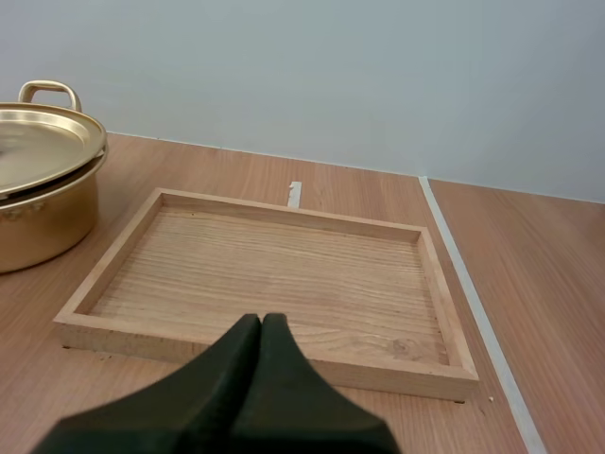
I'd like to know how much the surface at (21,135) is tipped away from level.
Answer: 11 deg.
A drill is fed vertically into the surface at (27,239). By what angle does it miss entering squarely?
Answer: 78 deg.
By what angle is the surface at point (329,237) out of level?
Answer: 4 deg.
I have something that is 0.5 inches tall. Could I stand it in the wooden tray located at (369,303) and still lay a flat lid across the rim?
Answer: Yes.
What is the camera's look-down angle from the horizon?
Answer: 36 deg.
